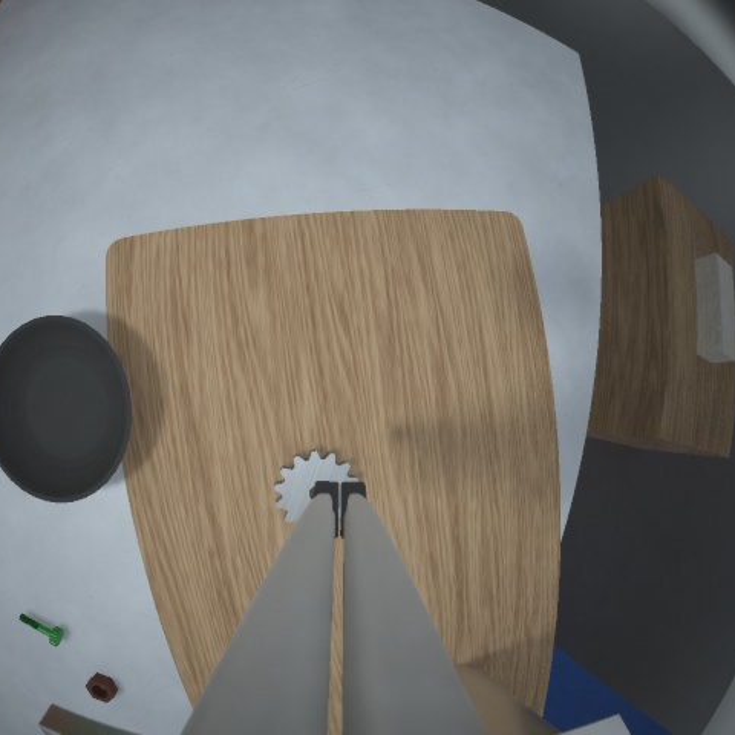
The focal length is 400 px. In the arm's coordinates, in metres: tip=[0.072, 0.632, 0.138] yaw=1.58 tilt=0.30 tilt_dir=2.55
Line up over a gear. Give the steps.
Gear: at (303, 480)
Going straight down, the gripper lands at: (318, 463)
Offset right in the image ≈ -0.007 m
Offset up in the image ≈ -0.009 m
Image right, in the arm's axes = (cos(yaw), sin(yaw)) = (cos(1.58), sin(1.58)) = (-0.009, 1.000)
Image up, in the arm's axes = (-sin(yaw), cos(yaw)) = (-1.000, -0.009)
Move = offset right · image right + offset up · image up = -0.007 · (-0.009, 1.000) + (-0.009) · (-1.000, -0.009) = (0.009, -0.007) m
Target = tip + move = (0.072, 0.632) + (0.009, -0.007) = (0.081, 0.625) m
Distance to move = √(0.009² + (-0.007)²) = 0.011 m
Lined up already (within 0.02 m)? 0.011 < 0.02, so yes
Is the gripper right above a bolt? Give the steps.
Bolt: at (52, 633)
Going straight down, the gripper lands at: (318, 463)
Offset right in the image ≈ -0.174 m
Offset up in the image ≈ -0.123 m
Image right, in the arm's axes = (cos(yaw), sin(yaw)) = (cos(1.58), sin(1.58)) = (-0.009, 1.000)
Image up, in the arm's axes = (-sin(yaw), cos(yaw)) = (-1.000, -0.009)
Move = offset right · image right + offset up · image up = -0.174 · (-0.009, 1.000) + (-0.123) · (-1.000, -0.009) = (0.125, -0.173) m
Target = tip + move = (0.072, 0.632) + (0.125, -0.173) = (0.197, 0.459) m
Distance to move = √(0.125² + (-0.173)²) = 0.213 m
Lined up (within 0.02 m)? 0.213 ≥ 0.02, so no
